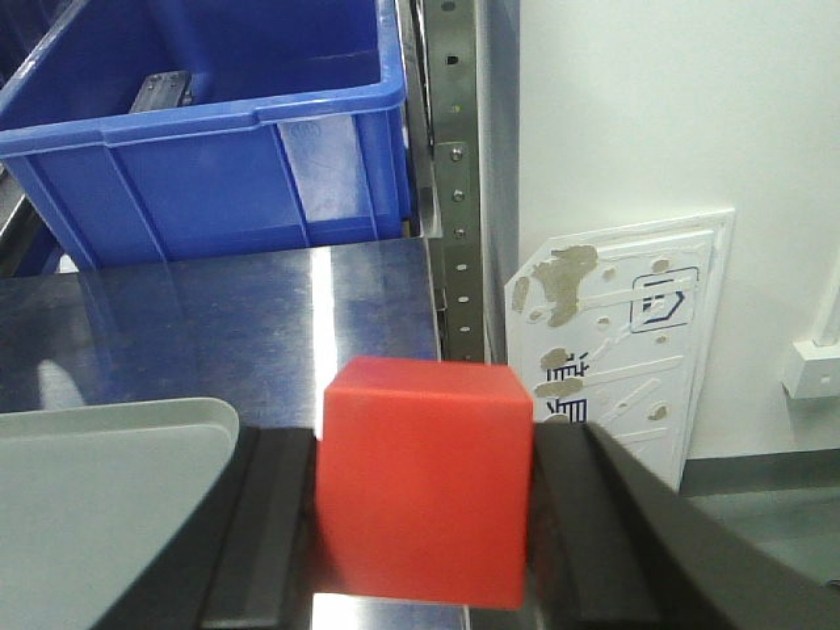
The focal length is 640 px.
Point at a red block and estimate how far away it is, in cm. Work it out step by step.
Location: (427, 492)
Endpoints: (315, 476), (530, 488)
Span in the image = sqrt((530 - 315)**2 + (488 - 476)**2) = 215 px
Real span ~ 3.2 cm
Depth = focal length * real span / span in the image = 640 * 3.2 / 215 = 9.5 cm
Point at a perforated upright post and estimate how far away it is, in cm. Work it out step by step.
Location: (453, 172)
Endpoints: (435, 181), (479, 180)
Span in the image = sqrt((479 - 435)**2 + (181 - 180)**2) = 44 px
Real span ~ 5.0 cm
Depth = focal length * real span / span in the image = 640 * 5.0 / 44 = 72.7 cm
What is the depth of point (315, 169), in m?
0.548
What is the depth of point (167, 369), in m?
0.462
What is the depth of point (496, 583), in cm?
10.0
